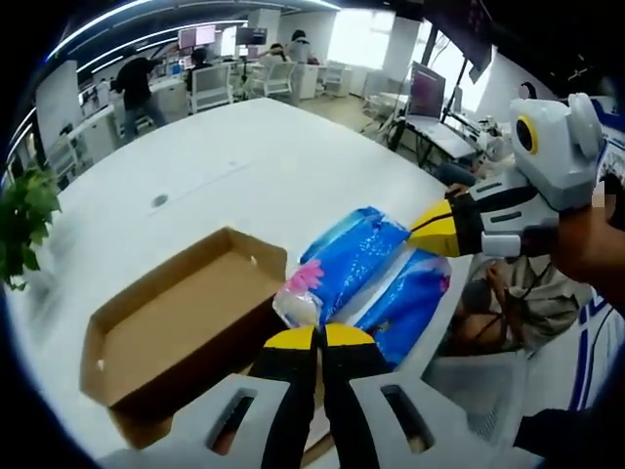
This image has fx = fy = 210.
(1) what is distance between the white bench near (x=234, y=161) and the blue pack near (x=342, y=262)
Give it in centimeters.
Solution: 47.6
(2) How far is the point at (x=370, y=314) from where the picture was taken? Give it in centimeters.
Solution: 12.3
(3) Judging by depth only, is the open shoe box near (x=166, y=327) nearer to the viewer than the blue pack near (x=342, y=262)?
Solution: no
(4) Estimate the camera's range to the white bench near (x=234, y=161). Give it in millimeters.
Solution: 492
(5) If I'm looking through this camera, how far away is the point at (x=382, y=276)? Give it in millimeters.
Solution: 142
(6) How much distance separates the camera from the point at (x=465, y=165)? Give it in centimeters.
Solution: 145.0
